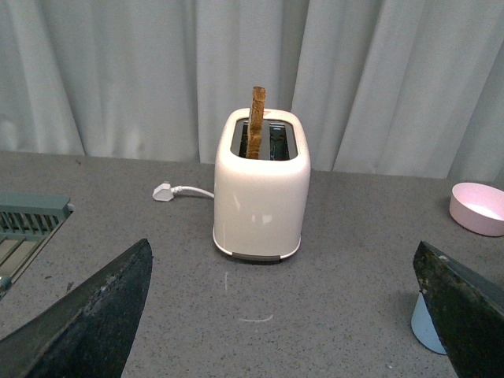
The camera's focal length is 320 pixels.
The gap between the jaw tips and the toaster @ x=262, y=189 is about 29 cm.
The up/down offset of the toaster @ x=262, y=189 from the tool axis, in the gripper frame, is 13 cm down.
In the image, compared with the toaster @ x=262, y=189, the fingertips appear lower.
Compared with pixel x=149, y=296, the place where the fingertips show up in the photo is higher.
